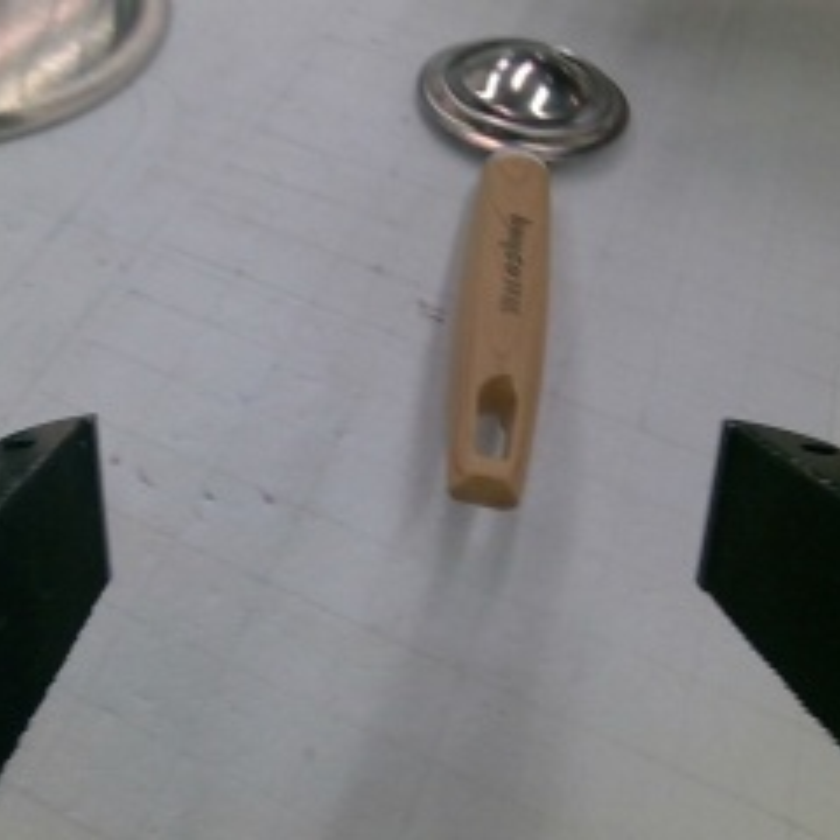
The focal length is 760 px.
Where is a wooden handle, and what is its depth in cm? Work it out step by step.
Pixel: (505, 260)
Opposite edges: (456, 325), (543, 331)
Span in pixels = sqrt((543 - 456)^2 + (331 - 325)^2) = 87 px
Real span ≈ 2.1 cm
Distance = focal length * real span / span in pixels = 760 * 2.1 / 87 = 18.3 cm
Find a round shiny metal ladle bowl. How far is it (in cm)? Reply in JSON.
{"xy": [516, 96], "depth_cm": 26.0}
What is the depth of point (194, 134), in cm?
25.0
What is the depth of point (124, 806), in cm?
14.6
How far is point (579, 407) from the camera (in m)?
0.202
